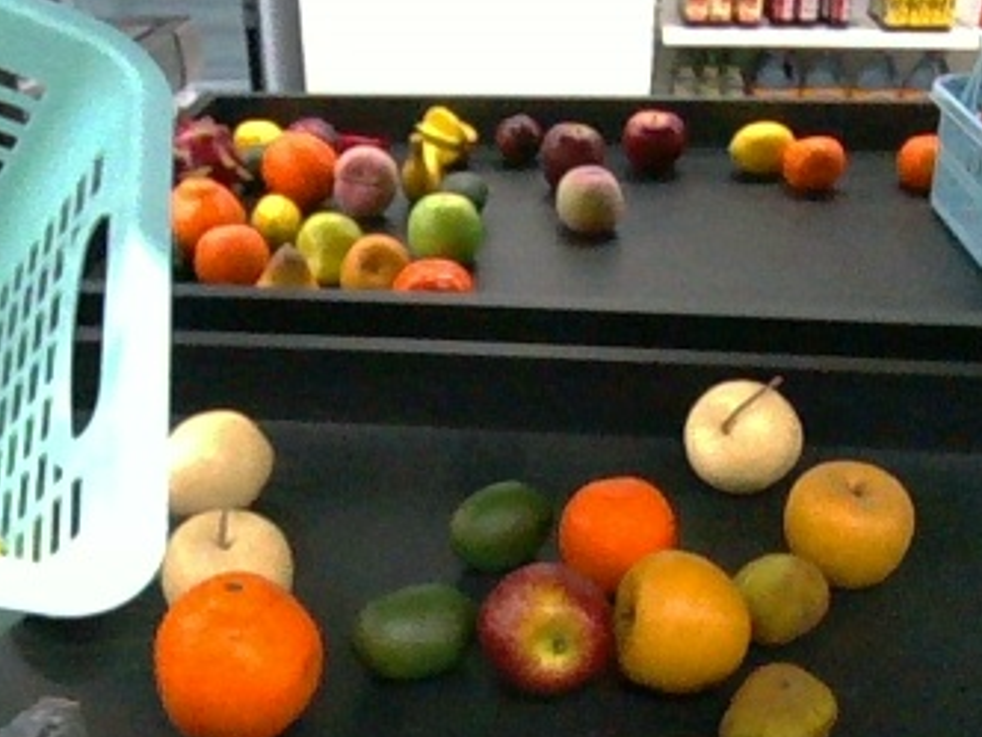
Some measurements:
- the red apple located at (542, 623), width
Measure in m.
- roughly 0.080 m
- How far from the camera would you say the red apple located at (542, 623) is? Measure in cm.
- roughly 70.4 cm
